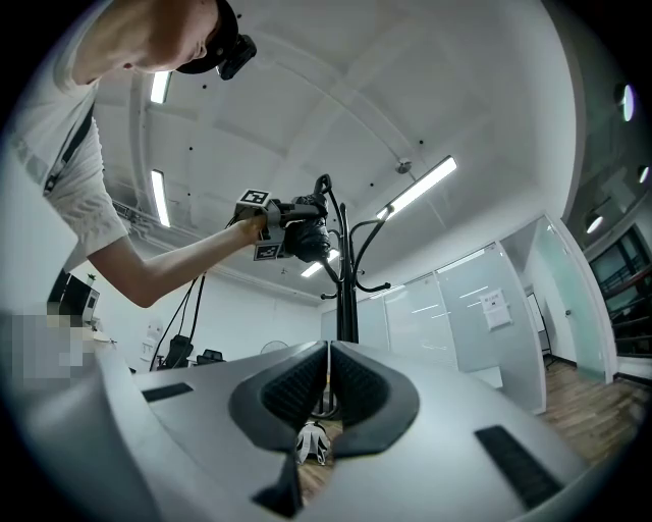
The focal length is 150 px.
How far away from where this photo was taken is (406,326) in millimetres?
2455

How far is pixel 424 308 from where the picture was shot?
2.341 meters

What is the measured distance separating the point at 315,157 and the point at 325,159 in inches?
6.97

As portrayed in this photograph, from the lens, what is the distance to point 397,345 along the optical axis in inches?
96.08

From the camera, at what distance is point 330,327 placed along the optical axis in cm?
412.3

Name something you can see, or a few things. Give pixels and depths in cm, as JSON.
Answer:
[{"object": "rack", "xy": [346, 268], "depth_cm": 45.8}]

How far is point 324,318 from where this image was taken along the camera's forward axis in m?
4.469

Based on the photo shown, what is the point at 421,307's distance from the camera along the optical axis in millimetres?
2388

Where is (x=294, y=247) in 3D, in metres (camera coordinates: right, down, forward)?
(-0.076, -0.034, 0.354)

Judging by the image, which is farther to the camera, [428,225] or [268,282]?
[268,282]

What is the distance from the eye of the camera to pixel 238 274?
147.68 inches

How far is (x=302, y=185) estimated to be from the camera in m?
2.756

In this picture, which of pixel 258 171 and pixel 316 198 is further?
pixel 258 171

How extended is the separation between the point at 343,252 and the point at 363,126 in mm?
2473

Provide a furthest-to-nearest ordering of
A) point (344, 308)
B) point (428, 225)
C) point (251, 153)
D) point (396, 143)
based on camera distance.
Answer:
point (428, 225) > point (251, 153) > point (396, 143) > point (344, 308)

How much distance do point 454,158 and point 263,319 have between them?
5469 mm

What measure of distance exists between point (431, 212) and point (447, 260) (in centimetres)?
104.0

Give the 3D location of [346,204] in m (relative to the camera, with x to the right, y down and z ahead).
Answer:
(0.403, -1.197, 3.072)
